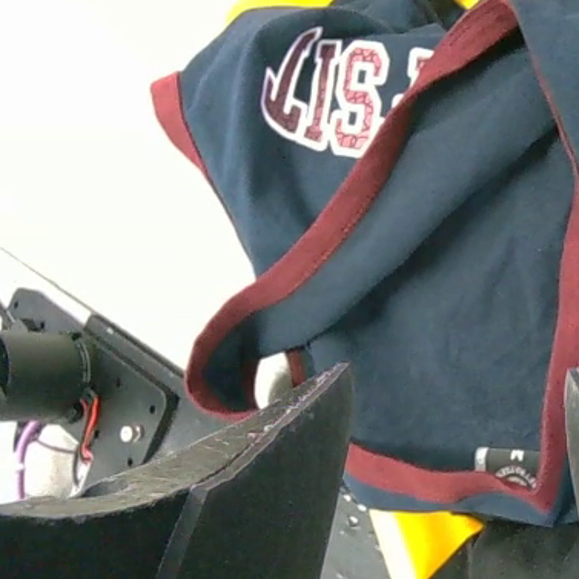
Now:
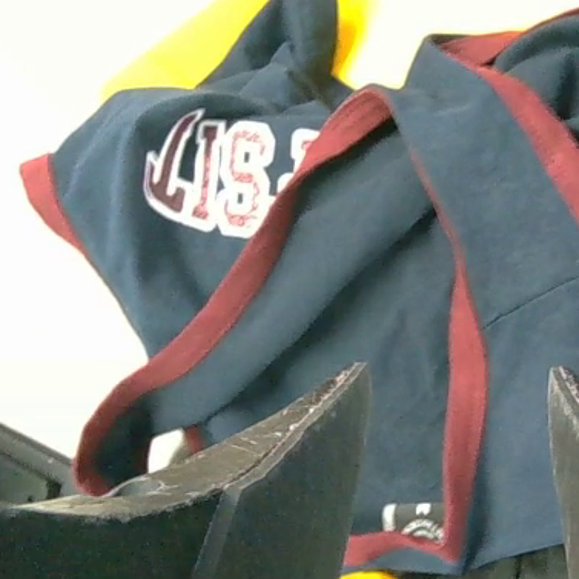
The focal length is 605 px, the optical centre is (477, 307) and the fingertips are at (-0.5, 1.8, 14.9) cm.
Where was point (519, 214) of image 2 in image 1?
out of view
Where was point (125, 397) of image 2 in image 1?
[233, 314]
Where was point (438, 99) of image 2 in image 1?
[569, 3]
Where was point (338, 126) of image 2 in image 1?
[457, 40]
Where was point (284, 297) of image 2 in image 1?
[391, 220]
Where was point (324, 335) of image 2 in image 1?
[428, 264]
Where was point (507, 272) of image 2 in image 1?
out of view
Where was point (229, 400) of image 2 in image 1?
[330, 324]
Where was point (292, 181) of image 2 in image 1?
[405, 99]
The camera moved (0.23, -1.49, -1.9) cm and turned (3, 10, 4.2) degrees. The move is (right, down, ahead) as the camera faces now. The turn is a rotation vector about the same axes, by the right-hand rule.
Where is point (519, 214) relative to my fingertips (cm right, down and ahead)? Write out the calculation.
In image 1: out of view, so can't triangulate
Depth by eye ≈ 23.5 cm
Right of the camera = (x − centre x) × depth ÷ focal length = (519 − 477) × 23.5 ÷ 605 = 1.6 cm
Down from the camera = (y − centre y) × depth ÷ focal length = (214 − 307) × 23.5 ÷ 605 = -3.6 cm
From the fingertips = (right, down, depth) − fingertips = (1.6, -3.6, 23.5) − (-0.5, 1.8, 14.9) = (2.1, -5.4, 8.6) cm
Is that point where the fingertips would close? no
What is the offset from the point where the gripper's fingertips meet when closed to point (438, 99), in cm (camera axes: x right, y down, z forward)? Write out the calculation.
In image 1: (569, 3)
Lens distortion: small
Corrected for the turn = (569, 3) rotated by (-3, -10, -4.2) degrees = (441, 42)
Parallax in y = 42 − 99 = -57 px
Pixels from centre = 42 − 307 = -265 px
Depth = (focal length × move down − pixels from centre × move ahead) ÷ parallax = (605 × (-1.49) − (-265) × (-1.9)) ÷ (-57) = (-901.45 − 503.5) ÷ (-57) = -1404.95 ÷ (-57) = 24.6 cm
Right of the camera = (x − centre x) × depth ÷ focal length = (438 − 477) × 24.6 ÷ 605 = -1.6 cm
Down from the camera = (y − centre y) × depth ÷ focal length = (99 − 307) × 24.6 ÷ 605 = -8.5 cm
From the fingertips = (right, down, depth) − fingertips = (-1.6, -8.5, 24.6) − (-0.5, 1.8, 14.9) = (-1.1, -10.3, 9.7) cm
Is that point where the fingertips would close? no
